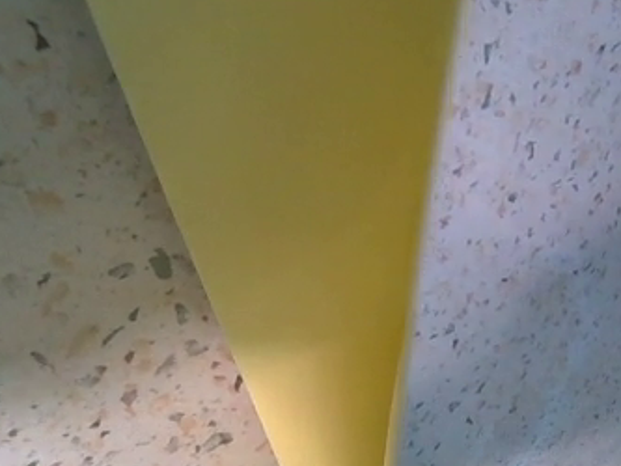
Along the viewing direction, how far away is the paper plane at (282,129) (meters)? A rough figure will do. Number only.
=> 0.11
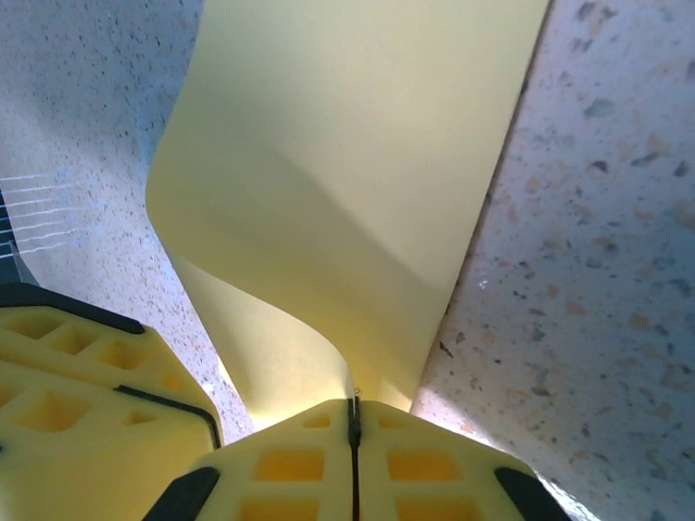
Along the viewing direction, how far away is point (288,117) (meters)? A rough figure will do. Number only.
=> 0.10
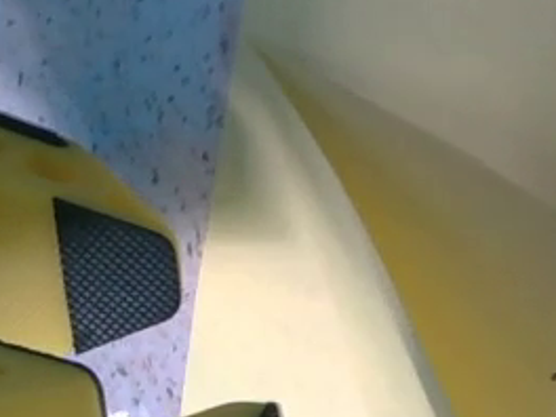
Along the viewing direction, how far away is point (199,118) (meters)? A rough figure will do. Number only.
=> 0.16
